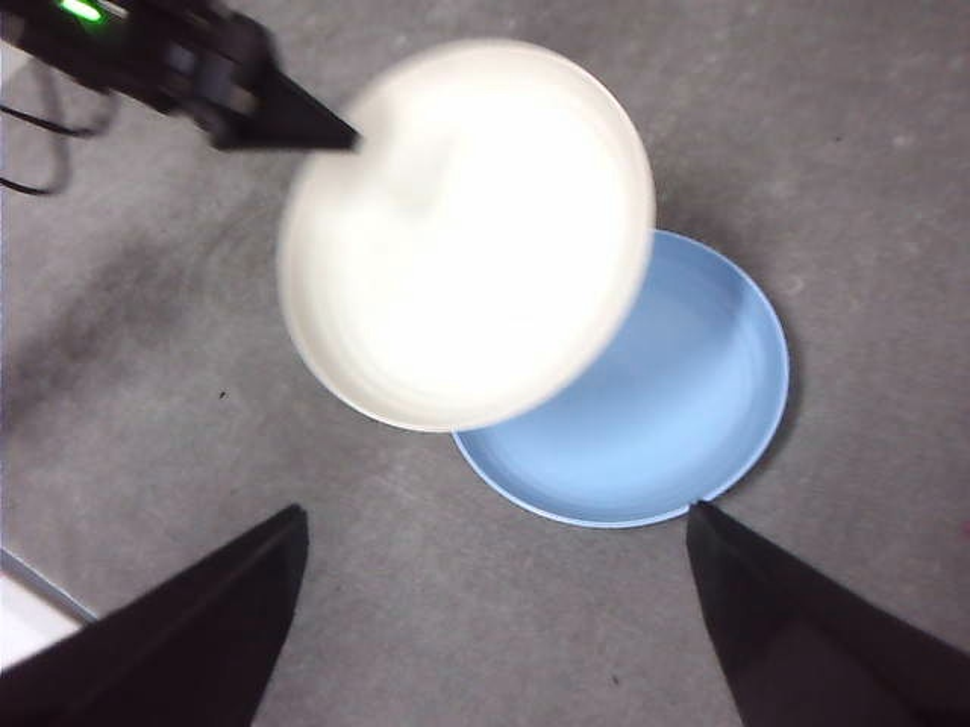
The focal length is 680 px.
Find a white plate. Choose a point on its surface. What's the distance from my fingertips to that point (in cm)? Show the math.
Where the fingertips would meet: at (502, 525), depth ≈ 12.3 cm
White plate: at (472, 234), depth ≈ 35.7 cm
Ahead = object depth − fingertip depth = 35.7 − 12.3 = 23.4 cm
Right of the fingertips ≈ -1.4 cm
Down from the fingertips ≈ -9.7 cm
Straight-line distance = √(ahead² + right² + down²) = √(23.4² + (-1.4)² + (-9.7)²) = 25.4 cm
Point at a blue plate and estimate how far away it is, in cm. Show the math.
Position in the image: (667, 411)
Edge pixels: (540, 515), (762, 292)
Span in pixels = √((762 − 540)² + (515 − 292)²) = 315 px
Physical span ≈ 18.5 cm
Distance from the camera = focal length × physical span / span in pixels = 680 × 18.5 / 315 = 39.9 cm
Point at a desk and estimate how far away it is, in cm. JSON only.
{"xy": [849, 150], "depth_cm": 47.0}
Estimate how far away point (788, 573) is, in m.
0.093
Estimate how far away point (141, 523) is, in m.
0.436
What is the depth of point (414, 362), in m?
0.355
